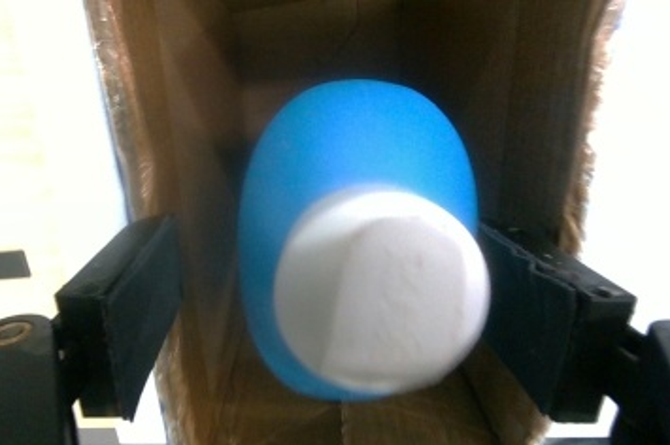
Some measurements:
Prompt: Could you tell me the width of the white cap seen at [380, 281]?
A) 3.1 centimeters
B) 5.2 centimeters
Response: A

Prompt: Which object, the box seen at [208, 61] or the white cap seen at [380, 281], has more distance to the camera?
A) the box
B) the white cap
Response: A

